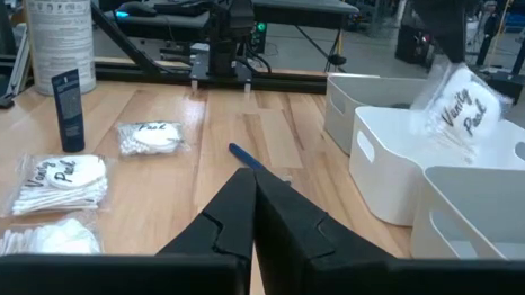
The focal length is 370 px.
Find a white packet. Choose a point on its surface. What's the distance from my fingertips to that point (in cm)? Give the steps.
Where the fingertips would meet: pixel (258, 181), depth ≈ 10.9 cm
White packet: pixel (460, 107), depth ≈ 38.0 cm
Ahead = object depth - fingertip depth = 38.0 - 10.9 = 27.1 cm
Right of the fingertips ≈ 23.9 cm
Down from the fingertips ≈ -3.1 cm
Straight-line distance = sqrt(ahead^2 + right^2 + down^2) = sqrt(27.1^2 + 23.9^2 + (-3.1)^2) = 36.3 cm
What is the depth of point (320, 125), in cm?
59.8
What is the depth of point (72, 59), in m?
0.621
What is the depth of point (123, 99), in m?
0.645
